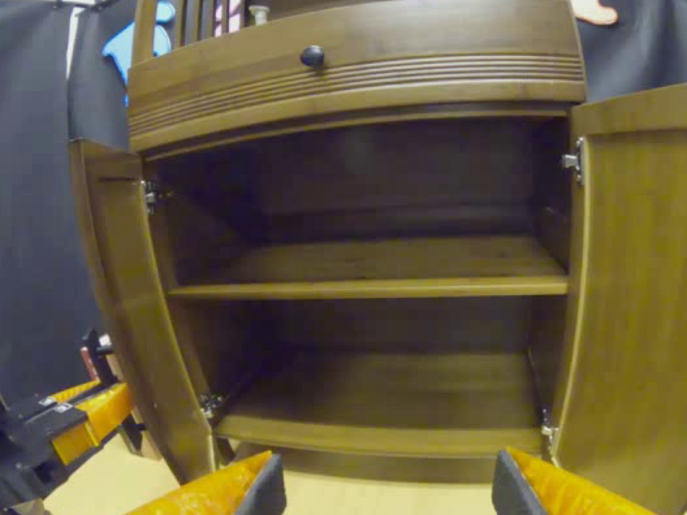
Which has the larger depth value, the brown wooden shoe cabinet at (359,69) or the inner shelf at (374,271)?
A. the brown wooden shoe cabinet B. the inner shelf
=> B
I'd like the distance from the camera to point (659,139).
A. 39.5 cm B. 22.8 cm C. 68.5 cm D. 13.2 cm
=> B
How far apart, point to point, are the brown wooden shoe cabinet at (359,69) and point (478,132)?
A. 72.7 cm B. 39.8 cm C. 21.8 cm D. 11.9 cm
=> B
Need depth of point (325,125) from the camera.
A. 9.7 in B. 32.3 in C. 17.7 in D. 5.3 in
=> C
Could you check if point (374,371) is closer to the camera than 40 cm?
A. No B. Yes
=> A
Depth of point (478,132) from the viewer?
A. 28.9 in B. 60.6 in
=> A
